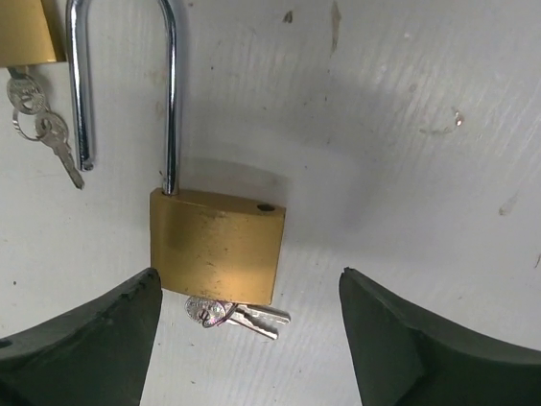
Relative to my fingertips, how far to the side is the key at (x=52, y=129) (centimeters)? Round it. Just about 8 centimeters left.
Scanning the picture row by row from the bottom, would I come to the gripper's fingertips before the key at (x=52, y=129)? Yes.
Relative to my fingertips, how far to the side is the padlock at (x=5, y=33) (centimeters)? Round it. Just about 9 centimeters left.
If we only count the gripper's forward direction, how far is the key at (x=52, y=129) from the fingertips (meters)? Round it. About 0.05 meters along the axis.
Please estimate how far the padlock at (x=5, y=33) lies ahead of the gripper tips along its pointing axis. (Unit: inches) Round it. 2 inches.
